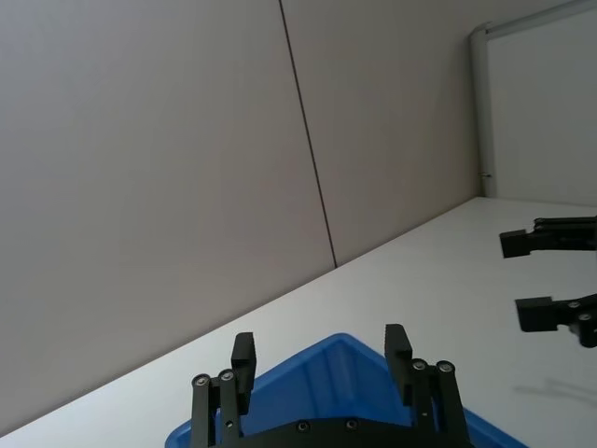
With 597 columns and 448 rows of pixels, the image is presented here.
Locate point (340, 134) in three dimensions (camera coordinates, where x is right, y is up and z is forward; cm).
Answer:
(6.9, 14.1, 62.3)

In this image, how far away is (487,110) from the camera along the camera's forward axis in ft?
2.515

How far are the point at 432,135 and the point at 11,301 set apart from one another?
724 millimetres

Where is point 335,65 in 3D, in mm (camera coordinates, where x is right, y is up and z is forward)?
(58, 249, 598)

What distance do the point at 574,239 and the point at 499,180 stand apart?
1.990ft

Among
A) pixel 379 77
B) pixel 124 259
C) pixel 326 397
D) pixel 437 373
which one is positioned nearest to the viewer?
pixel 437 373

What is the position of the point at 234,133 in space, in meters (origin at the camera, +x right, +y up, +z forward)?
(-0.093, 0.121, 0.523)

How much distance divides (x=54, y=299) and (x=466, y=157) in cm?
79.6

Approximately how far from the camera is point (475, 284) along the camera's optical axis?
20.05 inches

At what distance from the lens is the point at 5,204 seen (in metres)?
0.389

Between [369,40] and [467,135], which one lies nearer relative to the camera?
[369,40]

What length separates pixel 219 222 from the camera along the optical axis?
0.527 meters

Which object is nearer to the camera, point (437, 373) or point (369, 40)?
point (437, 373)

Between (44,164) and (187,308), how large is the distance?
9.91 inches

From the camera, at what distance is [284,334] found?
19.19 inches

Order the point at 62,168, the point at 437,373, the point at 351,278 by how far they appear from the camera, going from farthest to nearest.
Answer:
the point at 351,278, the point at 62,168, the point at 437,373

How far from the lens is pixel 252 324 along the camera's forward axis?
525 millimetres

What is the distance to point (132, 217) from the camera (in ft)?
1.513

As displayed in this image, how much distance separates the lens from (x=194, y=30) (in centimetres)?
47.6

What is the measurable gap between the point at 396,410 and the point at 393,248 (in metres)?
0.401

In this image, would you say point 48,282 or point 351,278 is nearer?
point 48,282

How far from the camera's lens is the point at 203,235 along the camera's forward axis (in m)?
0.517

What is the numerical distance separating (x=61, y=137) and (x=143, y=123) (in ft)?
0.298
